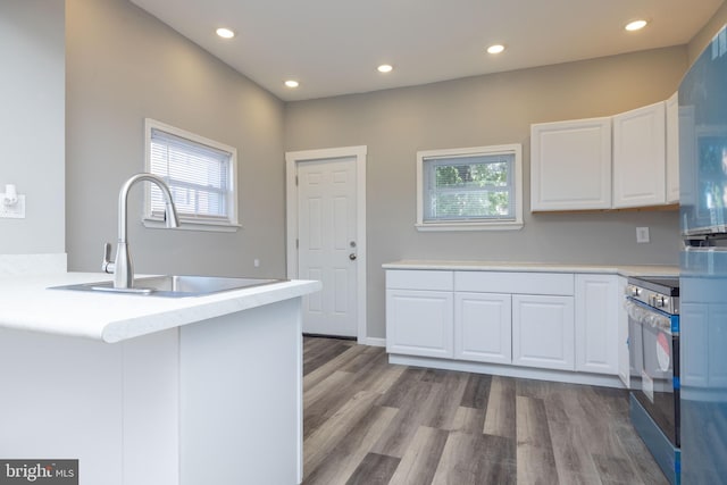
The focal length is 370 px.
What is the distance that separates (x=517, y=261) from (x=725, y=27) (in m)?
2.77

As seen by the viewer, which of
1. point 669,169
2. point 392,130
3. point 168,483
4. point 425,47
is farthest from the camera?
point 392,130

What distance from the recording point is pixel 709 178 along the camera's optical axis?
1053 mm

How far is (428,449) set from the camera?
1987 mm

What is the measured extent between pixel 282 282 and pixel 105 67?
2.06 m

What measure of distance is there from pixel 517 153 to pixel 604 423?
234 cm

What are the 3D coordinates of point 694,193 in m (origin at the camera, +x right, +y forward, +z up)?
(1.06, 1.18, 0.16)

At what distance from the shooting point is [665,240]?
10.3 ft

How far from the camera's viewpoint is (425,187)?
3.90 metres

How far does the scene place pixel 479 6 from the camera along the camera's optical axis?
261 centimetres

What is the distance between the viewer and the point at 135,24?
2562 mm

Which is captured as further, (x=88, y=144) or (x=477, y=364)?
(x=477, y=364)

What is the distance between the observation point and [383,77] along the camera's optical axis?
3736 millimetres

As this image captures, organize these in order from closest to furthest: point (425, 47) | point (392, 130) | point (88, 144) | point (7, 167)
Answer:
point (7, 167) → point (88, 144) → point (425, 47) → point (392, 130)

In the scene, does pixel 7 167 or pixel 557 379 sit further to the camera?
pixel 557 379

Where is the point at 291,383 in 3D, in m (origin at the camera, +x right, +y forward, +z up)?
(-0.29, 1.49, -0.57)

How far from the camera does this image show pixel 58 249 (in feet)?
6.23

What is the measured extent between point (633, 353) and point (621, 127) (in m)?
1.83

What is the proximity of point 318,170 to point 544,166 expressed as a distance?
2390 millimetres

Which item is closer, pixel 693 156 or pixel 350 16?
pixel 693 156

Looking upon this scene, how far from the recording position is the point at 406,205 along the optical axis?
3.94m

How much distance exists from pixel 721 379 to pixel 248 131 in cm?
383

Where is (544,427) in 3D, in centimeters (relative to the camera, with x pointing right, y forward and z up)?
(110, 222, -112)
